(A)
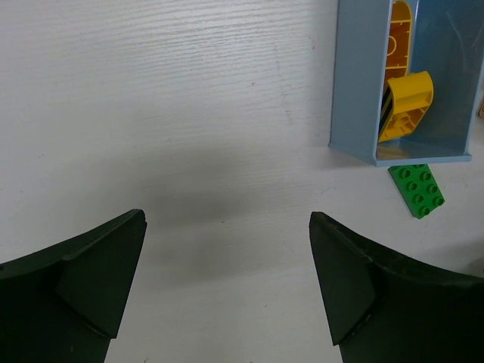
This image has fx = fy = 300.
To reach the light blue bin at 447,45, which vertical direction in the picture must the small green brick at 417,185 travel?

up

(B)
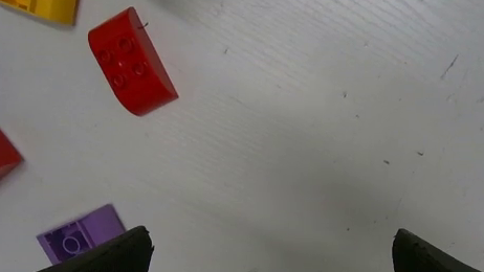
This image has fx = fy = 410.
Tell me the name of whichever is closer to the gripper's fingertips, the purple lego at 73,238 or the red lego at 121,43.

the red lego

